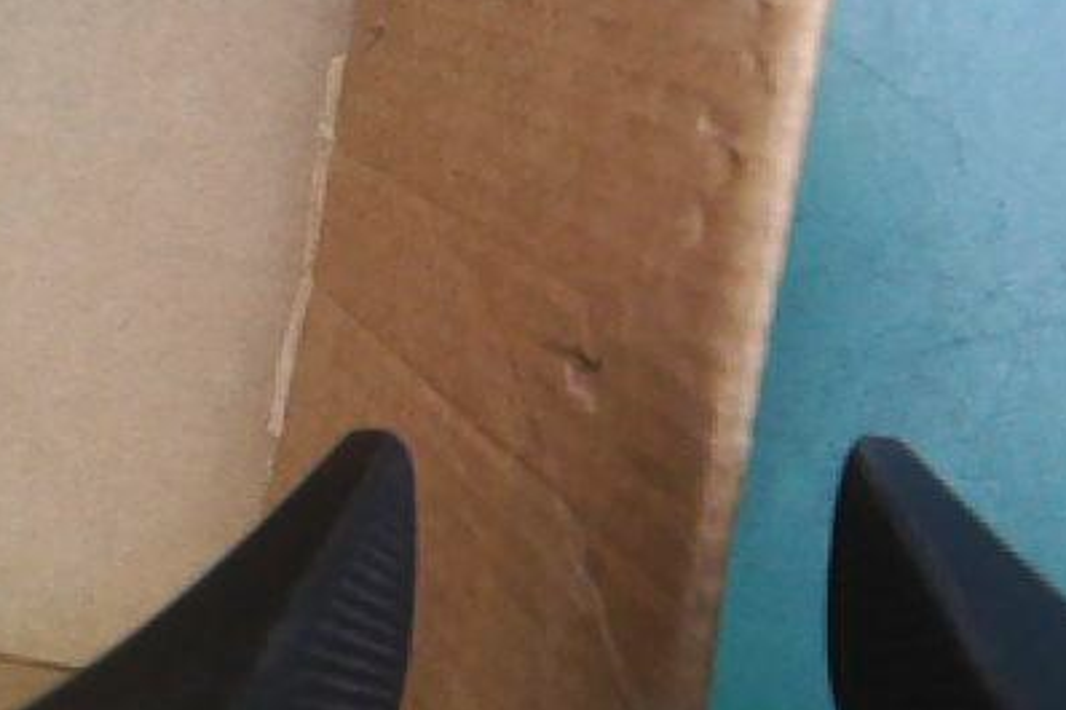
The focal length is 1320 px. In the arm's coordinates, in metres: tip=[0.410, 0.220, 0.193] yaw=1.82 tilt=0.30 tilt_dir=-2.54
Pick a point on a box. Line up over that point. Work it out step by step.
Box: at (191, 151)
Where the gripper would land: (627, 511)
Error right in the image ~ -0.083 m
Error up in the image ~ 0.028 m
Image right, in the arm's axes = (cos(yaw), sin(yaw)) = (cos(1.82), sin(1.82)) = (-0.247, 0.969)
Image up, in the arm's axes = (-sin(yaw), cos(yaw)) = (-0.969, -0.247)
Move = error right * image right + error up * image up = -0.083 * (-0.247, 0.969) + 0.028 * (-0.969, -0.247) = (-0.007, -0.087) m
Goal = tip + move = (0.410, 0.220) + (-0.007, -0.087) = (0.403, 0.133) m
Distance to move = sqrt((-0.007)**2 + (-0.087)**2) = 0.087 m
Lined up before the move (within 0.02 m)? 0.087 >= 0.02, so no
